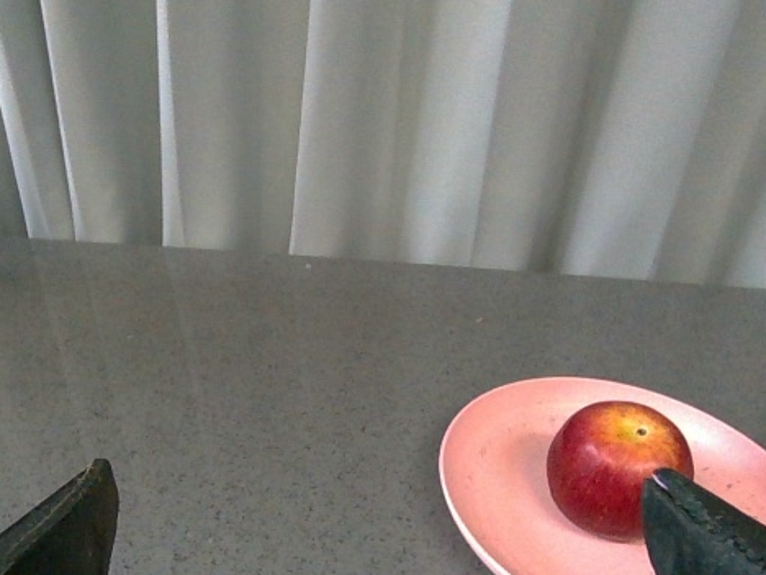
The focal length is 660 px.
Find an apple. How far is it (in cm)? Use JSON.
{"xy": [614, 443], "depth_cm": 36.5}
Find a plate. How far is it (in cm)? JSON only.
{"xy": [498, 521], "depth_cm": 40.6}
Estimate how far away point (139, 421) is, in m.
0.50
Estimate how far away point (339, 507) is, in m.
0.42
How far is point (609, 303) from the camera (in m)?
0.66
